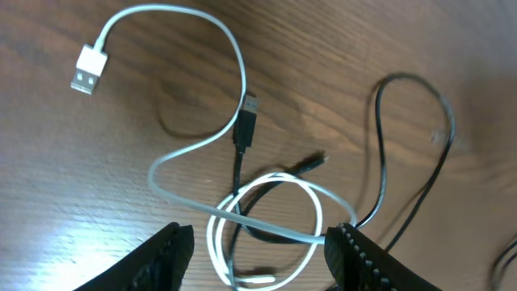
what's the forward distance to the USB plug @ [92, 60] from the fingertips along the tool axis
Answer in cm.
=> 10.0 centimeters more.
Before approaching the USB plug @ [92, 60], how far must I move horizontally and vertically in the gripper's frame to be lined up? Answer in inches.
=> Shift 4.1 inches left and 1.9 inches up.
